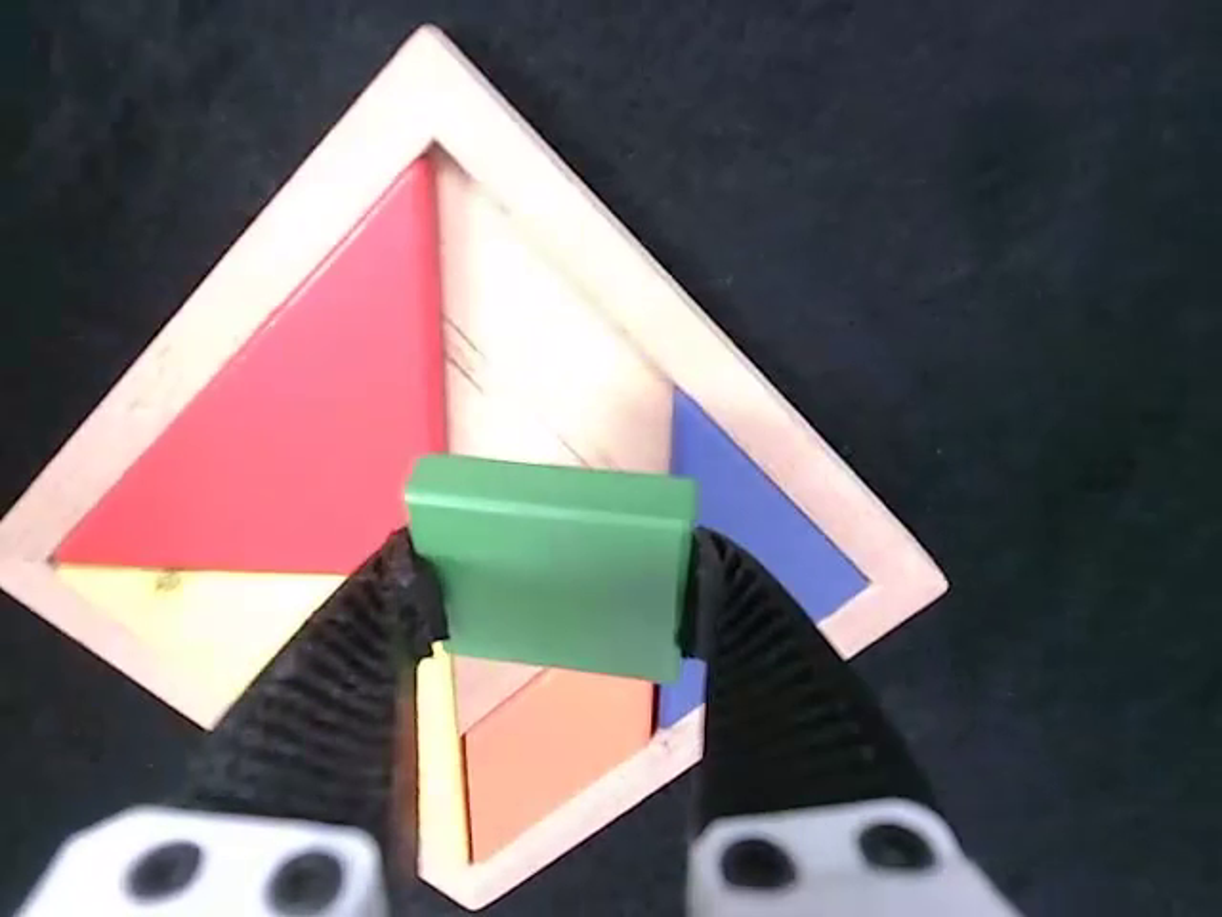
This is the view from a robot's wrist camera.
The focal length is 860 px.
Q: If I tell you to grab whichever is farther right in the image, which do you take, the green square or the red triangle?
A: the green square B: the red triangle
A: A
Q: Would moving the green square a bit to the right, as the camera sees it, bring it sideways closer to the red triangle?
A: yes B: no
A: B
